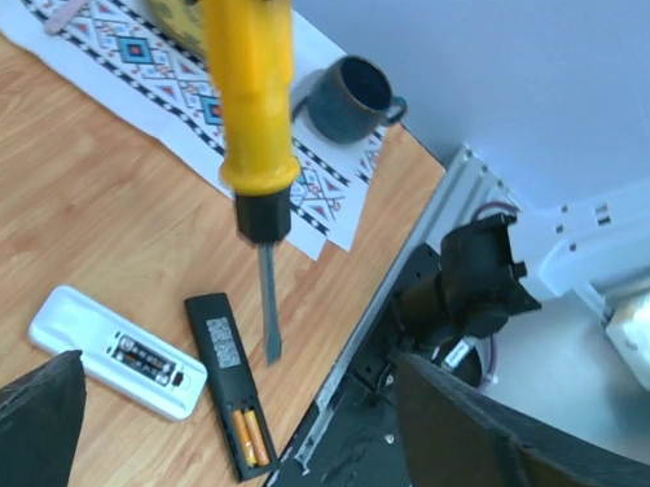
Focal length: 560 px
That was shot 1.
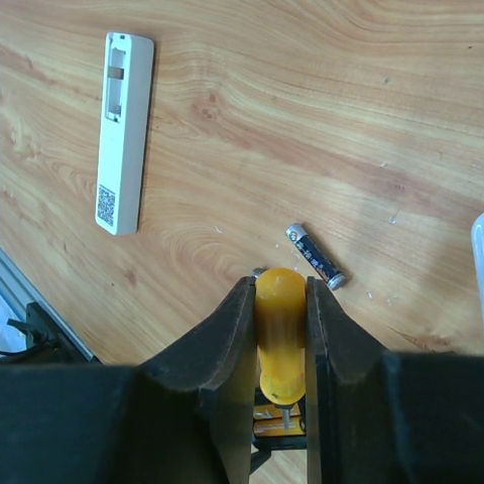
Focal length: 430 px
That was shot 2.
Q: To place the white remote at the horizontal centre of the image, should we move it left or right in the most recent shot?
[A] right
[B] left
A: A
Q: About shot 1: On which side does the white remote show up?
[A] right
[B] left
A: B
